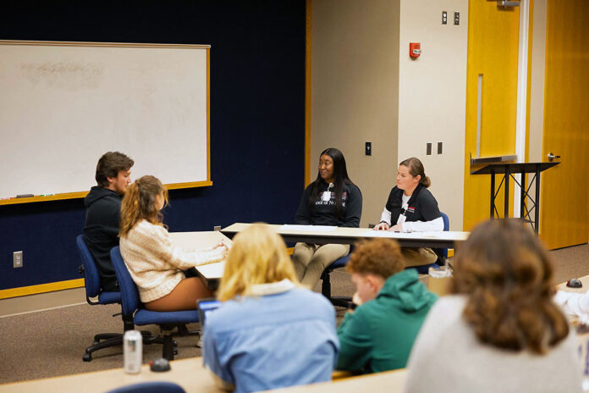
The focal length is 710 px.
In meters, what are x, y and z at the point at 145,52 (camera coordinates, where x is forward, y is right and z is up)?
(5.94, -1.24, 1.21)

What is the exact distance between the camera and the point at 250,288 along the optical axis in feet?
7.48

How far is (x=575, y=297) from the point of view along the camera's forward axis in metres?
3.04

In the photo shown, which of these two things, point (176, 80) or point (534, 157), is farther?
point (534, 157)

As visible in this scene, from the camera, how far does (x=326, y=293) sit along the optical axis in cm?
544

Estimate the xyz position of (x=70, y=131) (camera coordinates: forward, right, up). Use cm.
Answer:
(556, -176, 51)

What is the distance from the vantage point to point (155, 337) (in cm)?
468

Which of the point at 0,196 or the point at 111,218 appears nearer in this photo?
the point at 111,218

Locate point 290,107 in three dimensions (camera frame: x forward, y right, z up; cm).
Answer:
(711, -4, 89)

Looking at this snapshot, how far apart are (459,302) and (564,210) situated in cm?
680

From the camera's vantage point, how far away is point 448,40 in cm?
663

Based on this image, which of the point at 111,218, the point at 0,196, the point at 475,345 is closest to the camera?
the point at 475,345

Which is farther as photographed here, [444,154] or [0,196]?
[444,154]

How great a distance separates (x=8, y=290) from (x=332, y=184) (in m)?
2.62

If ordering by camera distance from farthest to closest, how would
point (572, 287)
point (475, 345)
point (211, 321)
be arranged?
1. point (572, 287)
2. point (211, 321)
3. point (475, 345)

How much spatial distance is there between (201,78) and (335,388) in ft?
14.9

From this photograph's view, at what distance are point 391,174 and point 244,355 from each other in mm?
4412

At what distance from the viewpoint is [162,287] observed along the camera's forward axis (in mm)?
3951

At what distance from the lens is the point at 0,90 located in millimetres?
5219

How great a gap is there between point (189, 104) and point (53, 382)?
402 cm

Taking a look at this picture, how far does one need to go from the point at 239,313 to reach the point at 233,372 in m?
0.20

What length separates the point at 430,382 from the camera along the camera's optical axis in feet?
4.80

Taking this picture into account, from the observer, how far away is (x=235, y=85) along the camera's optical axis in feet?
21.9
